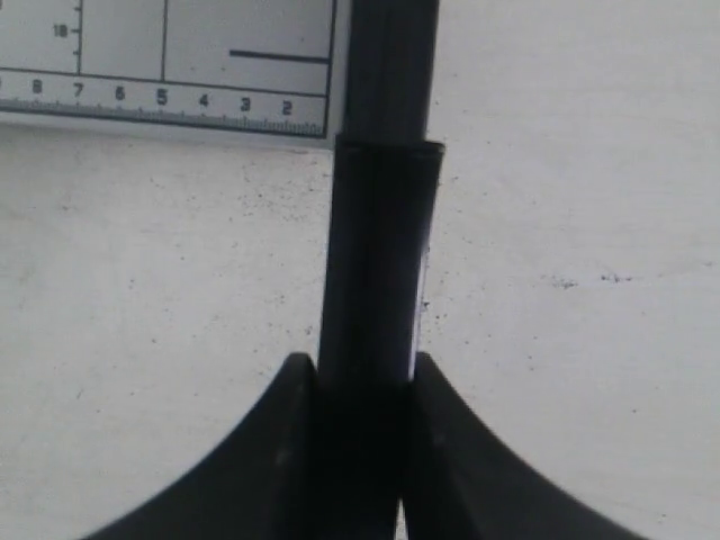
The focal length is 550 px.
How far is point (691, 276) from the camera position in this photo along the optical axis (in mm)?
166

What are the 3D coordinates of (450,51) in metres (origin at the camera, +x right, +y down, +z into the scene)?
(0.027, -0.056, 0.160)

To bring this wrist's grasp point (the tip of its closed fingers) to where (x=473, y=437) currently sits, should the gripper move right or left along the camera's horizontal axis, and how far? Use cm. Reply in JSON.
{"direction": "right", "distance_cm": 1.7}

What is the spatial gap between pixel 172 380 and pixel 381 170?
122 millimetres

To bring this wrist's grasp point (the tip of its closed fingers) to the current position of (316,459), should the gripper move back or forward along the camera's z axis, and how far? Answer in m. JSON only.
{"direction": "back", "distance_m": 0.043}

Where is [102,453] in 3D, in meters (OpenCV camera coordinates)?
(-0.083, 0.067, 0.181)

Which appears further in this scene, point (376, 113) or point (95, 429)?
point (95, 429)

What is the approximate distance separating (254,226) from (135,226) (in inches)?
1.44

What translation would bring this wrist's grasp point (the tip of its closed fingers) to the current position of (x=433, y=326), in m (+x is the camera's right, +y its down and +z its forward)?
(0.024, -0.007, 0.051)

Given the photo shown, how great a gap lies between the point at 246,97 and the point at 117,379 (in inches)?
4.13

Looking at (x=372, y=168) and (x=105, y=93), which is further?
(x=105, y=93)

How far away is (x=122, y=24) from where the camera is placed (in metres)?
0.126

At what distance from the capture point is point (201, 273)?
172mm

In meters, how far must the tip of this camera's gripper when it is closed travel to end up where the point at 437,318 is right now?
0.057

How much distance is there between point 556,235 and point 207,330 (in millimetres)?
111

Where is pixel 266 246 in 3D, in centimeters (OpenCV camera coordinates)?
(-2.8, 0.0, 17.0)

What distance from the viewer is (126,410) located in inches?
7.05

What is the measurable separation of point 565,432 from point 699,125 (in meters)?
0.099

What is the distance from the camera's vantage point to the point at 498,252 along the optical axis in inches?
6.58

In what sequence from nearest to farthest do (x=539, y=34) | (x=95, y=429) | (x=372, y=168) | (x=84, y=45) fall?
(x=372, y=168) → (x=84, y=45) → (x=539, y=34) → (x=95, y=429)

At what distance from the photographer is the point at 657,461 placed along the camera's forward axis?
6.85 inches

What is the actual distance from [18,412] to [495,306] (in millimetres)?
156

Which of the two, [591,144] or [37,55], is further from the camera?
[591,144]

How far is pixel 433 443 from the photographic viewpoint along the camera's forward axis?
0.080m

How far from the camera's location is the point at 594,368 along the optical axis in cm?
17.1

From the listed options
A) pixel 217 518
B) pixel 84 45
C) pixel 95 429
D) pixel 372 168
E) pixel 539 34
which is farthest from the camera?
pixel 95 429

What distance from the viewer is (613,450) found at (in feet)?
0.571
